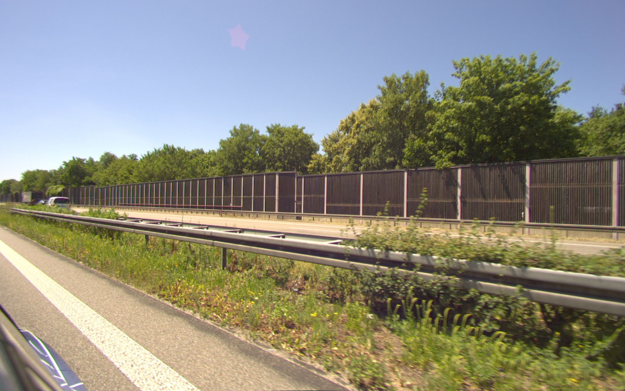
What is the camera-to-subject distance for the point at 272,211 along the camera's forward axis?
113 feet

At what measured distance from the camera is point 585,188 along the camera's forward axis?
1814 centimetres

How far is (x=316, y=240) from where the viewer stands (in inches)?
496

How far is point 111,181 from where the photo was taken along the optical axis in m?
74.3

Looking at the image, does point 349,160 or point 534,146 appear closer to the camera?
point 534,146

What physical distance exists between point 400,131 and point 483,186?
9.32 meters

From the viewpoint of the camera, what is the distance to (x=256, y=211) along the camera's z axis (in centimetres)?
3622

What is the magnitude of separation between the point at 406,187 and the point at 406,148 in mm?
2954

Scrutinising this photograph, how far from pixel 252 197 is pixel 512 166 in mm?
25116

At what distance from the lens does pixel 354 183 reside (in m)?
28.5

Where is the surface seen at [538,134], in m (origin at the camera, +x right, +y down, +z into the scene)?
(14.50, -3.67, 20.40)

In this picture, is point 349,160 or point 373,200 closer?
point 373,200

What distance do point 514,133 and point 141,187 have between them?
5620 cm

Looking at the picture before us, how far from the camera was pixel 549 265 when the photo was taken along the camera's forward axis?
272cm

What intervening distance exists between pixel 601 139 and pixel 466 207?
12.1 meters

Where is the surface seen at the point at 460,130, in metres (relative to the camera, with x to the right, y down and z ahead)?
(11.12, -4.51, 23.59)

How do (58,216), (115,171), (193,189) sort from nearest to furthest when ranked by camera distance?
(58,216)
(193,189)
(115,171)

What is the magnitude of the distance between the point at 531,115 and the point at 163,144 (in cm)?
6234

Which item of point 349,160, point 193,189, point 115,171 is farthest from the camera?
point 115,171

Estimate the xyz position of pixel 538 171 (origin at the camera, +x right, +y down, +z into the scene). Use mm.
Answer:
(13977, -1339, 19621)

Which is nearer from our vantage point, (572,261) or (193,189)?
(572,261)

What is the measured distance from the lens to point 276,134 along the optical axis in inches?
1622

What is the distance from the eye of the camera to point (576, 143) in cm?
2117
